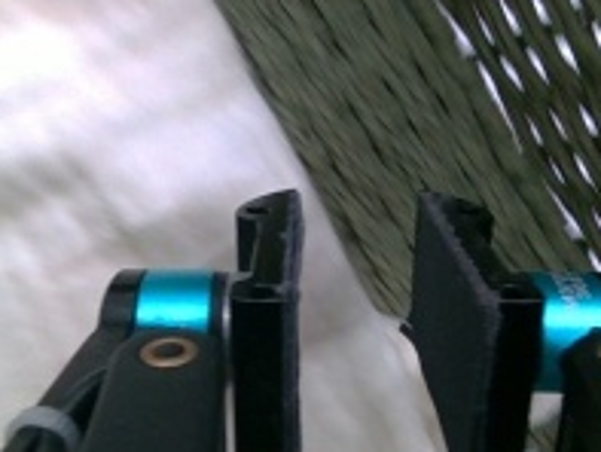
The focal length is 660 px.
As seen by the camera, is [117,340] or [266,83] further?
[266,83]

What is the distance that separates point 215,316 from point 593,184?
0.10 meters

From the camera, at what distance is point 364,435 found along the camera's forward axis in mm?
148

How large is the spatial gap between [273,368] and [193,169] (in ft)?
0.24

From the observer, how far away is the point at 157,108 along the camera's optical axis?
0.14m

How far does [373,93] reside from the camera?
15.0 cm

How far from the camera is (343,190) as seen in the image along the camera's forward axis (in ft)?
0.48

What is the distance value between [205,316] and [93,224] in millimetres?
66

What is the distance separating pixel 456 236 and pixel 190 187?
6.8 cm

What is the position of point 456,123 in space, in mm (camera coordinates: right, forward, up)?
(36, 154, 24)

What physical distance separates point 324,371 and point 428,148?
0.06 meters

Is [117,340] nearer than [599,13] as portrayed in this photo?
Yes

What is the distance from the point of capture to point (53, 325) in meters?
0.13

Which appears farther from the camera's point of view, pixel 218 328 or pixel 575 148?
pixel 575 148

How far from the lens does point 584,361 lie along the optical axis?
70 mm

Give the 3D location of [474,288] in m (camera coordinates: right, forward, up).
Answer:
(0.020, 0.078, -0.007)

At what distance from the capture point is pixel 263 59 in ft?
0.47

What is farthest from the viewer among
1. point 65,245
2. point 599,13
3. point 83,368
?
point 65,245

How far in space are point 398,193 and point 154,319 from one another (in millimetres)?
83

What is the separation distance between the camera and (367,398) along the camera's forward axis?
0.15 metres

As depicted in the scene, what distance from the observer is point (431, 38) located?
0.15m

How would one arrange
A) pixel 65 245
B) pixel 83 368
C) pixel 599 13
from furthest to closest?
pixel 65 245
pixel 599 13
pixel 83 368

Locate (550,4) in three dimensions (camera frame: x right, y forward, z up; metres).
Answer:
(0.046, 0.122, 0.041)
